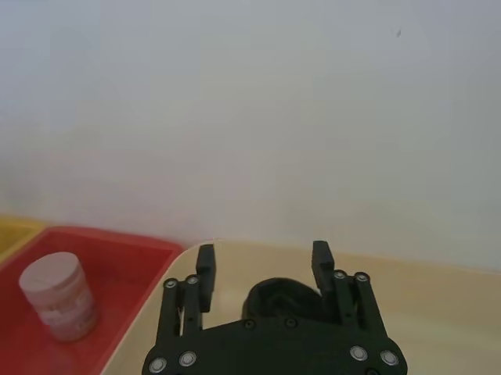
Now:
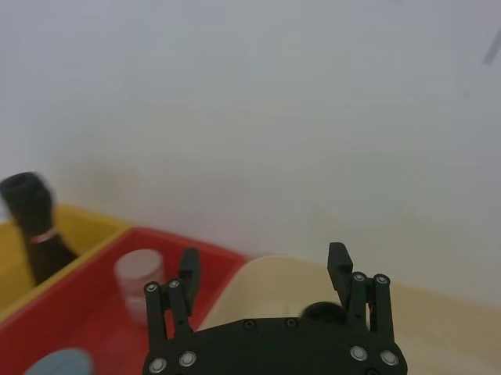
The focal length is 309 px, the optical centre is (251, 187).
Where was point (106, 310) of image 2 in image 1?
[23, 329]
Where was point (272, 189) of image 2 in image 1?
[201, 166]
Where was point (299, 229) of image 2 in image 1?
[237, 208]
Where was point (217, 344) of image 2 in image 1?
on the gripper
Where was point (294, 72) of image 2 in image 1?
[204, 20]
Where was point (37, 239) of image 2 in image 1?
out of view
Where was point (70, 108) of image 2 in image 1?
out of view
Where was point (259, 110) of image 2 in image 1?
[171, 72]
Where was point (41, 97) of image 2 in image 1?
out of view
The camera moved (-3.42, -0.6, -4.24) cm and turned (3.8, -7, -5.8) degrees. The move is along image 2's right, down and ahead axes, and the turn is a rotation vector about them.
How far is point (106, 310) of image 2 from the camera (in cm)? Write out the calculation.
Same point in image 1: (23, 329)
Lens distortion: small
Corrected for the turn = (23, 329) rotated by (-3.8, 7, 5.8) degrees = (58, 321)
Parallax in x = 58 - 106 = -48 px
Pixels from centre = 58 - 251 = -193 px
Depth = (focal length × move right - pixels from centre × move ahead) / parallax = (309 × (-3.42) - (-193) × (-4.24)) / (-48) = (-1056.78 - 818.32) / (-48) = -1875.1 / (-48) = 39.1 cm
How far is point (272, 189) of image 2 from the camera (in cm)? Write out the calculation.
Same point in image 1: (201, 166)
Lens distortion: small
Corrected for the turn = (201, 166) rotated by (-3.8, 7, 5.8) degrees = (241, 184)
Parallax in x = 241 - 272 = -31 px
Pixels from centre = 241 - 251 = -10 px
Depth = (focal length × move right - pixels from centre × move ahead) / parallax = (309 × (-3.42) - (-10) × (-4.24)) / (-31) = (-1056.78 - 42.4) / (-31) = -1099.18 / (-31) = 35.5 cm
